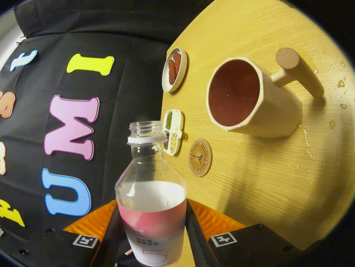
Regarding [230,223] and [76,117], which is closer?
[230,223]

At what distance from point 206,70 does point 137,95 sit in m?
0.47

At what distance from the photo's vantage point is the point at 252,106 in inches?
8.16

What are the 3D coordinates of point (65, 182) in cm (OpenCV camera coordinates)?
(-54.7, 27.7, 54.4)

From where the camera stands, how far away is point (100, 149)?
641mm

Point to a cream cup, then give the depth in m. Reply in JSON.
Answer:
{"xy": [252, 100], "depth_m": 0.202}

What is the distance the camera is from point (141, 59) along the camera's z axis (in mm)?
799

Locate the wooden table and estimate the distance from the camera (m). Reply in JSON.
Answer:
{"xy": [269, 188], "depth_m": 0.174}

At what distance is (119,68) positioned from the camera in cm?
73.7

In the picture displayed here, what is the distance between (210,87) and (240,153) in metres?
0.14

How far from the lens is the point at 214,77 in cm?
17.8

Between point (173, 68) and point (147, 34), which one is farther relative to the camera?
point (147, 34)

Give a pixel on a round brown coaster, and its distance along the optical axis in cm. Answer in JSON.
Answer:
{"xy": [200, 157], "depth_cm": 35.2}

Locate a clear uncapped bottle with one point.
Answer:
(152, 188)

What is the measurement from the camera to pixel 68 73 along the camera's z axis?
2.009ft

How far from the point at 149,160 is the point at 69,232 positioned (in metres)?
0.09

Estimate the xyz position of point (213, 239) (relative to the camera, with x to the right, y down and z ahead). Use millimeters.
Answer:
(25, 70, 64)

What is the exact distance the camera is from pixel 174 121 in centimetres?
52.3

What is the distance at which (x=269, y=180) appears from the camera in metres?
0.18

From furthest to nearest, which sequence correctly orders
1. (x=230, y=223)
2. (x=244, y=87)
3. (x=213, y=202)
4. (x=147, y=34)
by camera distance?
(x=147, y=34), (x=213, y=202), (x=244, y=87), (x=230, y=223)

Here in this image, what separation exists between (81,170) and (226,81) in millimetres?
723
